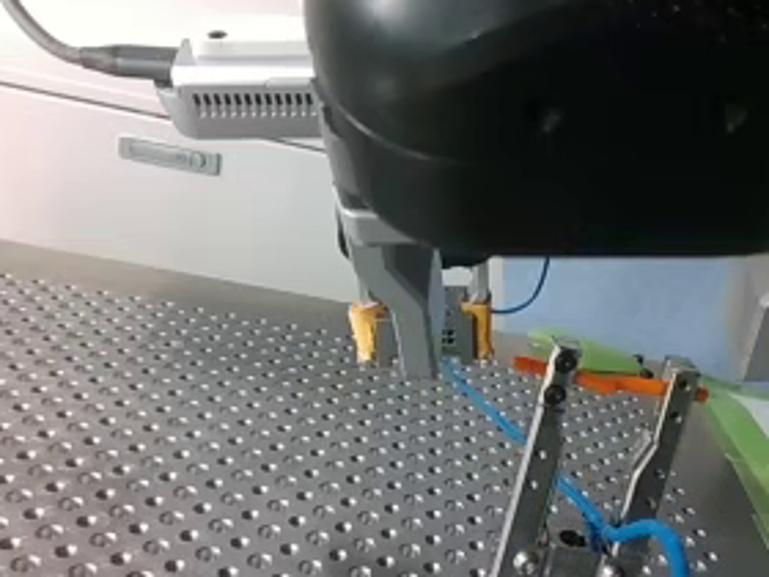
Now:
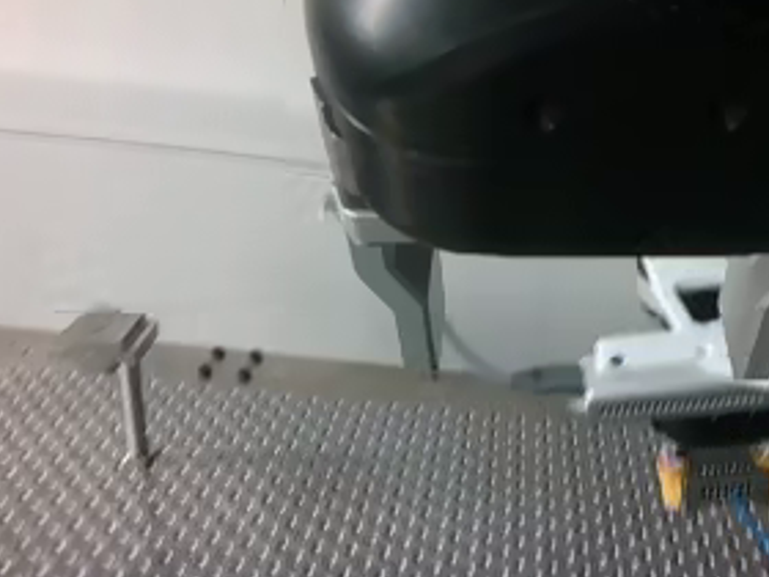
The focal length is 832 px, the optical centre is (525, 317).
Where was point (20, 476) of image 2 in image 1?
out of view
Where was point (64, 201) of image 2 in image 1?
out of view
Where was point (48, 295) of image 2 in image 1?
out of view
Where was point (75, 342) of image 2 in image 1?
out of view
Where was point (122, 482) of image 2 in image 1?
out of view
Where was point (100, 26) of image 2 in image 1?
out of view
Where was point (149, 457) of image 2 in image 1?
out of view
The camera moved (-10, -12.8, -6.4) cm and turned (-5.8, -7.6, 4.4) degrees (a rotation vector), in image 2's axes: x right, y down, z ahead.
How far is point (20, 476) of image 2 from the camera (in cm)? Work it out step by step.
Match in image 1: out of view, so can't triangulate
Depth ≈ 52.0 cm
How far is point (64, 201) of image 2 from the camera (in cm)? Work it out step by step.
Match in image 1: out of view, so can't triangulate
Depth ≈ 110.7 cm
